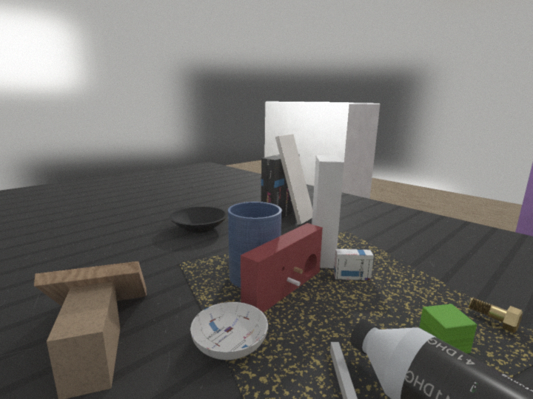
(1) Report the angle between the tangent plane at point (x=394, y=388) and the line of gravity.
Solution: 4°
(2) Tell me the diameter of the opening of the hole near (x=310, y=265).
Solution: 35 mm
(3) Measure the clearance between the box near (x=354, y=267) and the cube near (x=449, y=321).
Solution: 122 mm
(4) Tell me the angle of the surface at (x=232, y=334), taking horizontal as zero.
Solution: 0°
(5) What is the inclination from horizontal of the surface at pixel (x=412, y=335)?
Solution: 3°
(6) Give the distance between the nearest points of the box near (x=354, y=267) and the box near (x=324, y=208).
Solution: 15 mm
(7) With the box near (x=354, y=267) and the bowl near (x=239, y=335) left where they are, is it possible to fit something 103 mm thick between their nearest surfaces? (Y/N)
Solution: Y
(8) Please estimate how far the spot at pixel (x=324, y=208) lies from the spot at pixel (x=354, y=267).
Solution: 99 mm
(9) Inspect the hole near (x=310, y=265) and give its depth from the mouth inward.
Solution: 12 mm
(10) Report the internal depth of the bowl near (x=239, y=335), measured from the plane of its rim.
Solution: 21 mm
